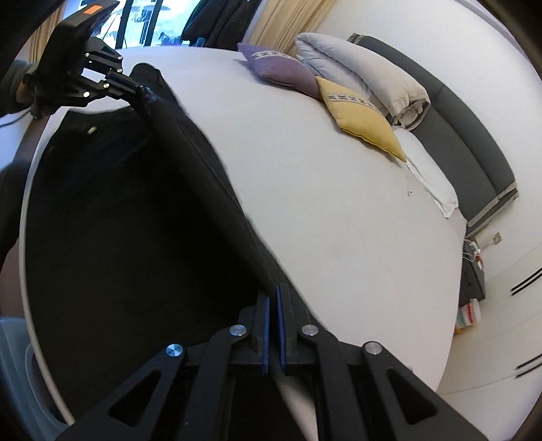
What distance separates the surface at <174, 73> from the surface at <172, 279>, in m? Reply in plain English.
~0.69 m

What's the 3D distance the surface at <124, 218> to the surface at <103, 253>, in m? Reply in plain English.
Somewhere around 0.05 m.

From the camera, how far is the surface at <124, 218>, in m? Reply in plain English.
Looks like 0.19 m.

